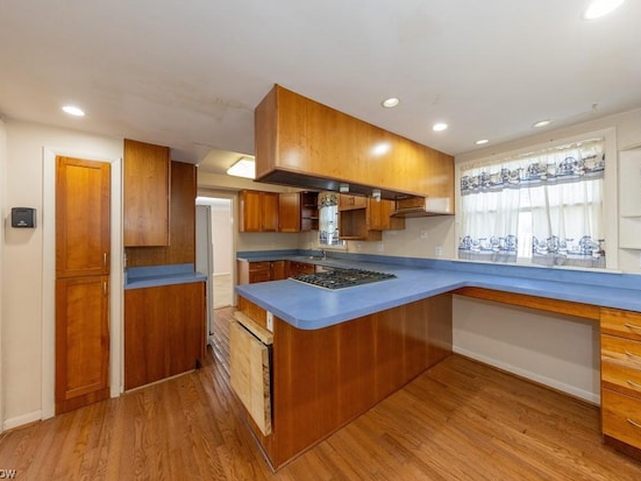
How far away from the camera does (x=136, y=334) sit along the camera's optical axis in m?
2.44

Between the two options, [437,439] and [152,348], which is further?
[152,348]

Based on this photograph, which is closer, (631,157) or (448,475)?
(448,475)

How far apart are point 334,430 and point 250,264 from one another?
3.22 metres

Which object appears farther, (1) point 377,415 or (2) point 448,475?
(1) point 377,415

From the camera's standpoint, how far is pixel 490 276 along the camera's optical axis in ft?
8.34

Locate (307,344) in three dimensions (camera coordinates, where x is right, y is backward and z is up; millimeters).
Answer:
(-80, -1727, -669)

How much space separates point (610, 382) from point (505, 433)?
72 cm

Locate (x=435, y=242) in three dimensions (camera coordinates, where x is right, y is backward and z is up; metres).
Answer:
(1.37, -3.13, -0.02)

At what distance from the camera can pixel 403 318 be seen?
97.0 inches

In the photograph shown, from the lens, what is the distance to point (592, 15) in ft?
3.48

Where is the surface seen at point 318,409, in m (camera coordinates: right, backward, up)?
(-0.01, -1.79, -1.13)

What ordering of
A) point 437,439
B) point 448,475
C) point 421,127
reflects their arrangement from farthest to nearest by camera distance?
point 421,127 > point 437,439 > point 448,475

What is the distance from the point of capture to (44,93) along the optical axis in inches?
64.6

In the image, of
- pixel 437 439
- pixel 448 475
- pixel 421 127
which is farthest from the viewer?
pixel 421 127

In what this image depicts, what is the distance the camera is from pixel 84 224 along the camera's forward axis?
2.21 meters

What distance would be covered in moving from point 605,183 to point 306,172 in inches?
90.3

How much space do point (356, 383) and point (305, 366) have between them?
57 centimetres

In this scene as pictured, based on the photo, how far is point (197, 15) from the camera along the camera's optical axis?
106 centimetres

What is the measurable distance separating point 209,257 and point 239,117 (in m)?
1.99

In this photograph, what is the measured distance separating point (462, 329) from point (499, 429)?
1.22 metres

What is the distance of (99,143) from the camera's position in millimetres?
2295

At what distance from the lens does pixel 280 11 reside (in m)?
1.04
